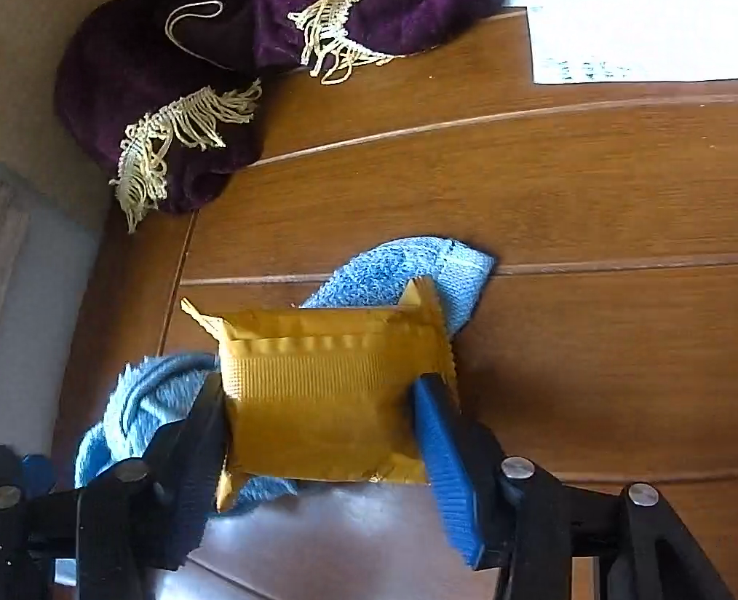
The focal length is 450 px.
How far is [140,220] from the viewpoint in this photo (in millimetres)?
249

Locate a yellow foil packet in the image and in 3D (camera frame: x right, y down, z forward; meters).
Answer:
(324, 400), at (-0.011, 0.025, 0.108)

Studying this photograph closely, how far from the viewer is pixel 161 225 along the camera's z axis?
0.237 metres

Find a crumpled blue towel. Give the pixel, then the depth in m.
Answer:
(404,273), 0.148 m

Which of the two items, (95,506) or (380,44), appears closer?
(95,506)

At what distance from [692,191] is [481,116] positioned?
3.39 inches

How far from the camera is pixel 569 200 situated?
137mm

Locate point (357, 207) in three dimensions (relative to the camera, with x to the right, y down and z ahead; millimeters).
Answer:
(-4, -37, 176)

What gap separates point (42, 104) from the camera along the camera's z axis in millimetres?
190

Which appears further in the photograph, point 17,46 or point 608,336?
point 17,46

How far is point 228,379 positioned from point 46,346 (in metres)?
0.222

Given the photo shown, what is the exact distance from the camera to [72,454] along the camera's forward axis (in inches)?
8.70

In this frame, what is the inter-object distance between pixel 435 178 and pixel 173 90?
13.4cm

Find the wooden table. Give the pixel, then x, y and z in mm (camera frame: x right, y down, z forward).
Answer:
[637,349], at (79, 16, 115)

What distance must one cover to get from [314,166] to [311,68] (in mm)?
71

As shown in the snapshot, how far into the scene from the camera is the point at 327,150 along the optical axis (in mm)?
194

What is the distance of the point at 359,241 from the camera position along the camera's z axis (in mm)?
171

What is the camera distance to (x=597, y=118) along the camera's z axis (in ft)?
0.457

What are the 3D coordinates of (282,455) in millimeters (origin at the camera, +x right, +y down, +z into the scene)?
(-21, 40, 108)
